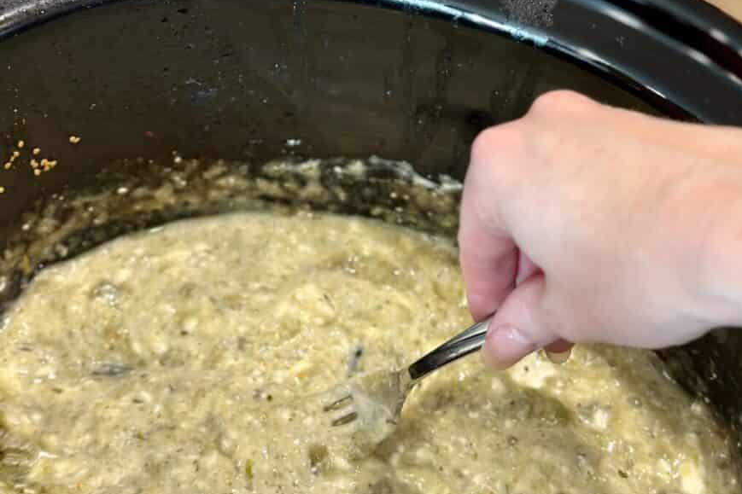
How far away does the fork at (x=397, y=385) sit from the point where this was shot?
49.5 cm
